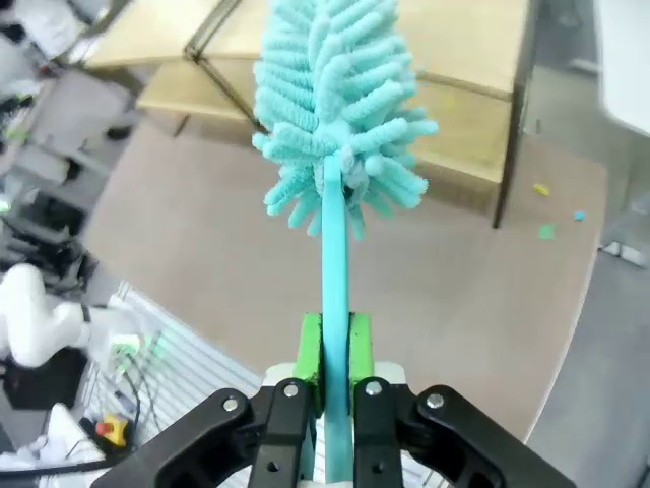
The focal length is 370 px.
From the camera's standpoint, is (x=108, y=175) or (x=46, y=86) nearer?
(x=46, y=86)

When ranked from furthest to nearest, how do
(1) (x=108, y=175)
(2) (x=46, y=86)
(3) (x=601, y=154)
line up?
(1) (x=108, y=175) > (2) (x=46, y=86) > (3) (x=601, y=154)

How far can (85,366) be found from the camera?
196.6 centimetres

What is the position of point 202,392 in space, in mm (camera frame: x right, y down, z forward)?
(-300, 352, 830)

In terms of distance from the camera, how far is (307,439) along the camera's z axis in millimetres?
87

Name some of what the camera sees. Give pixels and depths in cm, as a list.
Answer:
- shelves [458, 60]: 29.4 cm

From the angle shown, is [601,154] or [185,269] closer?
[185,269]

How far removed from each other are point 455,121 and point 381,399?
1.538ft

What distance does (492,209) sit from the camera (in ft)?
1.894

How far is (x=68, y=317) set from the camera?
0.736 metres

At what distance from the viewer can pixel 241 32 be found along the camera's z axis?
410mm

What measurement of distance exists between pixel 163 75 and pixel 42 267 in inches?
76.78

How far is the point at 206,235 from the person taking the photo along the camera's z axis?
76.7cm

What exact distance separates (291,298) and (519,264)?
400 millimetres

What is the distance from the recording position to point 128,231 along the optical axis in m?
0.866

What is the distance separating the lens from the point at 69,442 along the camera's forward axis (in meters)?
0.813

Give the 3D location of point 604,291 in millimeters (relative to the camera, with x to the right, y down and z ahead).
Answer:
(1115, 160, 1147)

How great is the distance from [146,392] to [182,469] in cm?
98.7
